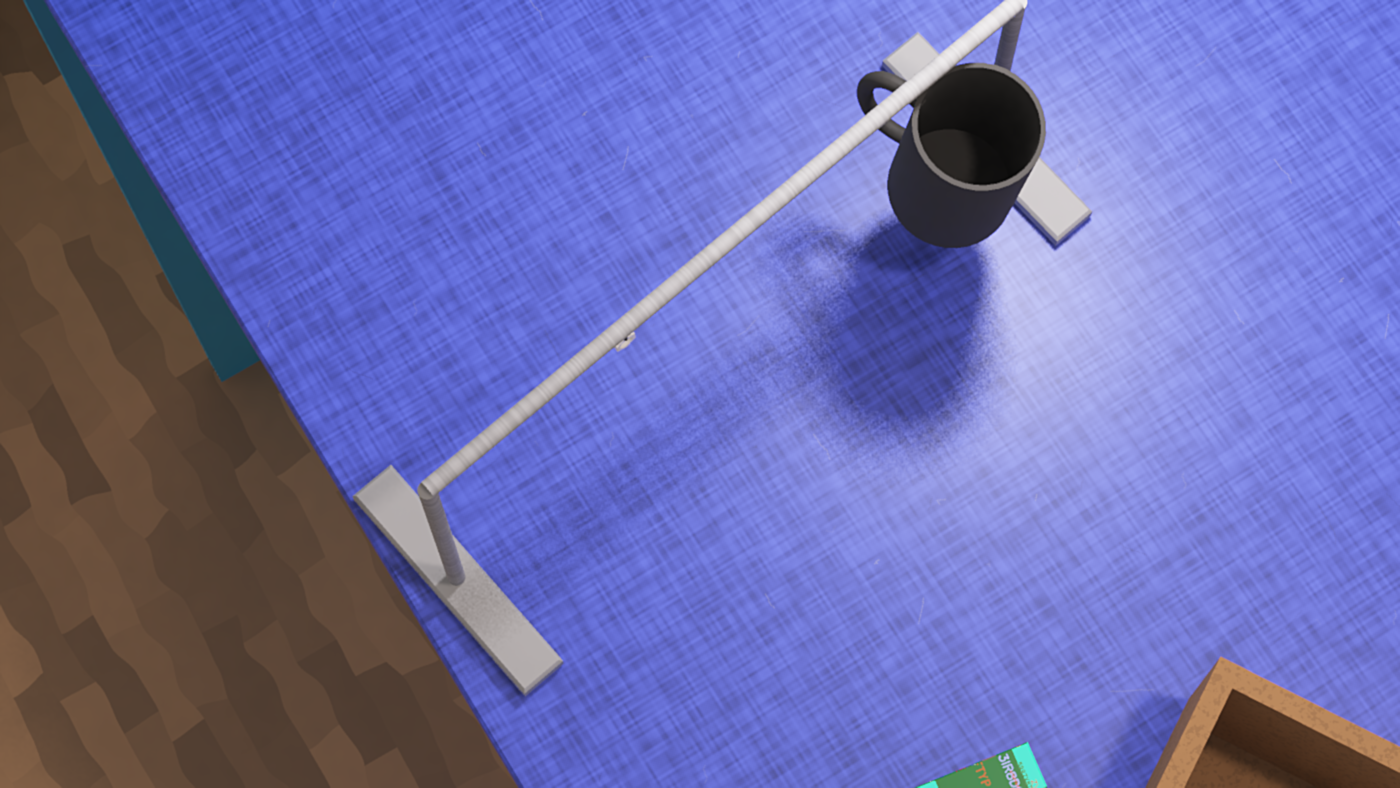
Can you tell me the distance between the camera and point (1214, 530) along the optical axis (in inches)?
72.64

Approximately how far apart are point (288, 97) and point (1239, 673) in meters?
0.693

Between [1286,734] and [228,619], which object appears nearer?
[1286,734]

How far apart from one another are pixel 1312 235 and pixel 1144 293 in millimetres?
112

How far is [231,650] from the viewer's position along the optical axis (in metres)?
2.712

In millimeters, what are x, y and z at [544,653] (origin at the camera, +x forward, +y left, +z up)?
(1812, 92, -153)

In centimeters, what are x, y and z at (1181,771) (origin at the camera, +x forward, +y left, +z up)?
(168.2, -26.4, -20.7)

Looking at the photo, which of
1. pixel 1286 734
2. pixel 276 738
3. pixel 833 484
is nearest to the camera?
pixel 1286 734

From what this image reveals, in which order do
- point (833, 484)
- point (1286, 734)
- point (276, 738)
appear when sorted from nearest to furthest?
1. point (1286, 734)
2. point (833, 484)
3. point (276, 738)

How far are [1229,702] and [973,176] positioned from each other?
344mm

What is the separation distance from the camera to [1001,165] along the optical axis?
1.822 meters

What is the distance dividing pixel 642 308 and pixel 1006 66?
28.7 centimetres

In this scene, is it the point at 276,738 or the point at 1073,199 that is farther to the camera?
the point at 276,738

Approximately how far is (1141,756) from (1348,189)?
0.383 m

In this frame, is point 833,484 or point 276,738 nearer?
point 833,484

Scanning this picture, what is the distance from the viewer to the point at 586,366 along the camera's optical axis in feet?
5.424

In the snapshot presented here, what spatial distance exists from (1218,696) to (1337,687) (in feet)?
0.503

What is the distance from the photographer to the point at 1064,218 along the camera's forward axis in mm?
1891

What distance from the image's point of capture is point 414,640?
2714mm

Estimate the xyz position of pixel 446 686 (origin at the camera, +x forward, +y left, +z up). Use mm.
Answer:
(2702, 223, -257)

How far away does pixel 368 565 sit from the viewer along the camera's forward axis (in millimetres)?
2734

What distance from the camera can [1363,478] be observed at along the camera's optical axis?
73.00 inches

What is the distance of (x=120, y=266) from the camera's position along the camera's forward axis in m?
2.818
